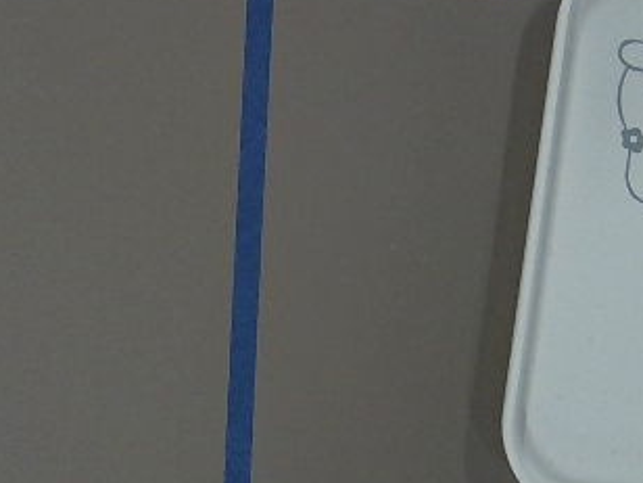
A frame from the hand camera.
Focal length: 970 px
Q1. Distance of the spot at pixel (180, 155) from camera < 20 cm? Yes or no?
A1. No.

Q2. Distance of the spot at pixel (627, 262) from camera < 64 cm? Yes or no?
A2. Yes.

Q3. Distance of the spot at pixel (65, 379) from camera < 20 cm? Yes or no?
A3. No.

